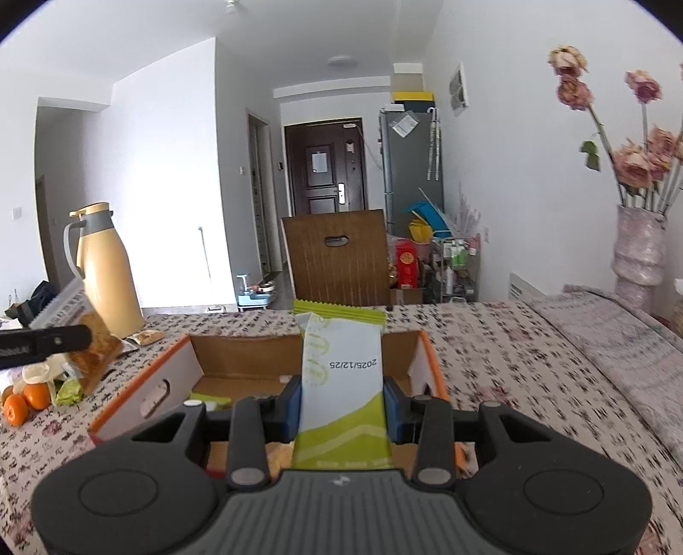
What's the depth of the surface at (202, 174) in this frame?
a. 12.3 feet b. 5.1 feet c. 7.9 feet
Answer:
c
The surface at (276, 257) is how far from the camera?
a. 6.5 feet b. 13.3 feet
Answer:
b
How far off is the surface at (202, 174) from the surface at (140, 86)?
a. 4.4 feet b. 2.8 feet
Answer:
a
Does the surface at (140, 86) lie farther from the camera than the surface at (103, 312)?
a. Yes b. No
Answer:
a
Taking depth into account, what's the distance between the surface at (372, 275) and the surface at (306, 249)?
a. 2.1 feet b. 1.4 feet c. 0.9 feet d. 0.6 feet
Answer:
c
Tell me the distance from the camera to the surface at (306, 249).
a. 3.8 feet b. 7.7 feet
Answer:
a
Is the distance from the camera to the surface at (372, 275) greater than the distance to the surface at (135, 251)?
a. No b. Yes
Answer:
a
